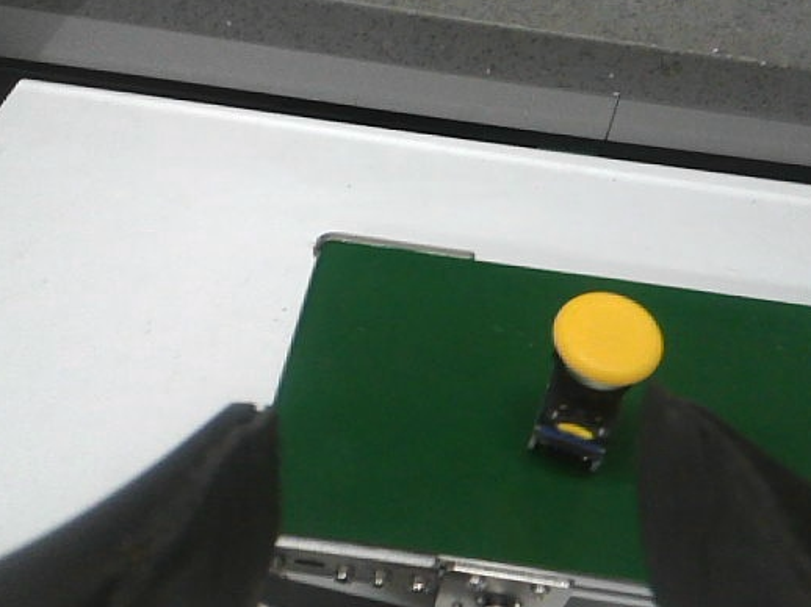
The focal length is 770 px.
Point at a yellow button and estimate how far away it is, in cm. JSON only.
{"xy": [608, 338], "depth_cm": 26.3}
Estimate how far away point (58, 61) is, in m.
0.541
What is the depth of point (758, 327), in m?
0.372
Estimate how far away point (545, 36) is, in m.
0.471
